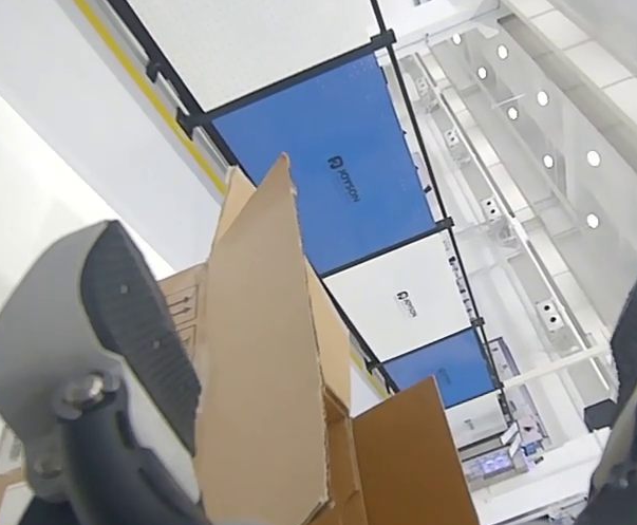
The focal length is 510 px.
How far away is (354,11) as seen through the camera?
7.684ft

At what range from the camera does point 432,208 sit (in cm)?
339.9

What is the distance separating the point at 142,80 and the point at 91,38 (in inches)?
13.37

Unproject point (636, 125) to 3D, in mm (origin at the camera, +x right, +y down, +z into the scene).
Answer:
(5706, -2473, 8268)

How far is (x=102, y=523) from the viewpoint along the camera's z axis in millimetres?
94

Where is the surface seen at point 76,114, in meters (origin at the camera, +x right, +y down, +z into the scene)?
(-0.839, -0.518, 1.836)

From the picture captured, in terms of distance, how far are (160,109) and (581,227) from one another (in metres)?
10.218

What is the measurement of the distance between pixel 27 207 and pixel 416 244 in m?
3.235

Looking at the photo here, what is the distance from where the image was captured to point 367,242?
11.514 feet

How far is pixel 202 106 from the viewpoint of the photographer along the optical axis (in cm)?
263.4

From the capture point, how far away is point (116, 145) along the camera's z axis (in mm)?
2020

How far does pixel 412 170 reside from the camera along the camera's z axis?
308.8 cm

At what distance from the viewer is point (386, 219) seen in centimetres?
335.9

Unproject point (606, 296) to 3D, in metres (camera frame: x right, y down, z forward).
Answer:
(5.812, 0.706, 9.559)

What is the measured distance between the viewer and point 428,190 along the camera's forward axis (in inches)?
127.86
